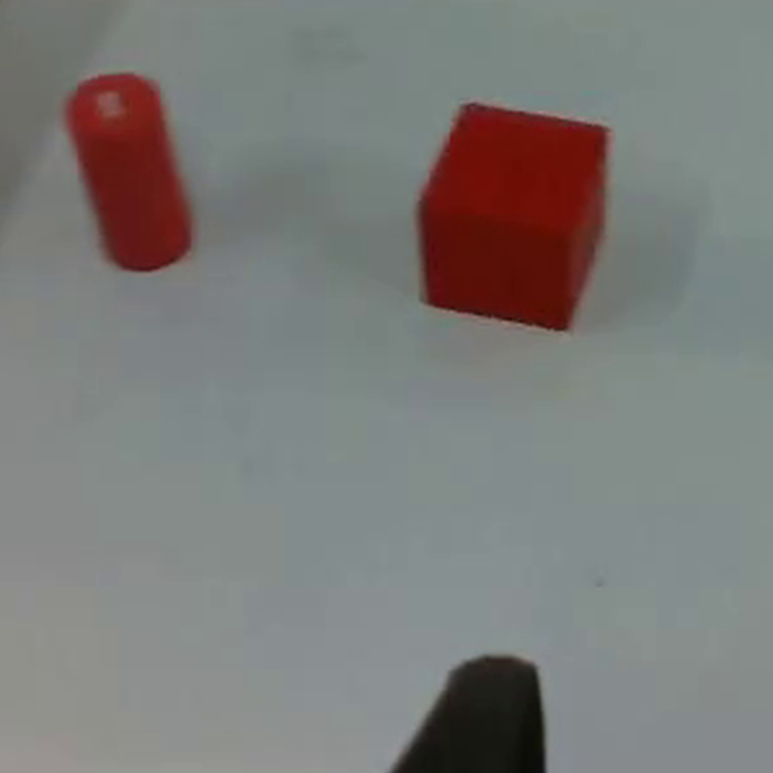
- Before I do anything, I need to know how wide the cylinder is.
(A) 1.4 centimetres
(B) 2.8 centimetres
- (B) 2.8 centimetres
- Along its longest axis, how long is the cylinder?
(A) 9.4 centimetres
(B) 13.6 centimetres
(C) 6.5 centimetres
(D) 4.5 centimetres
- (C) 6.5 centimetres
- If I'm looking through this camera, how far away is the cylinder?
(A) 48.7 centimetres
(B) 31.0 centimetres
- (A) 48.7 centimetres
